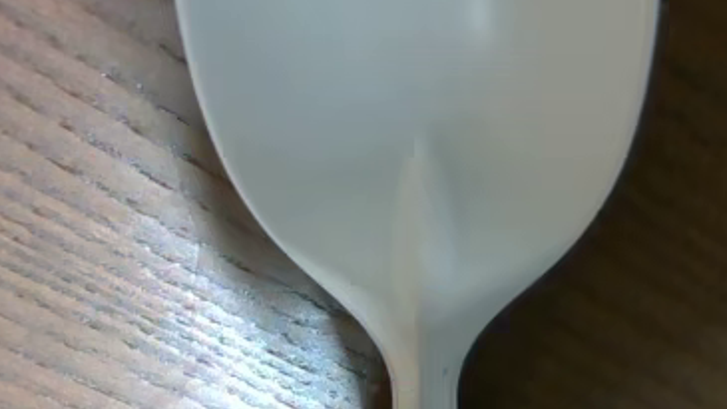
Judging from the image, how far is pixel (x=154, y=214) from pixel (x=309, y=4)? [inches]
1.2

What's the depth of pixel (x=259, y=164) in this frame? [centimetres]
6.7

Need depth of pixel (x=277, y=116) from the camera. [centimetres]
6.5

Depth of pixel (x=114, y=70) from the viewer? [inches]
2.7

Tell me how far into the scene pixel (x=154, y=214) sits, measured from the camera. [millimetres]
75

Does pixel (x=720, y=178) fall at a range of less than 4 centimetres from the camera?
no

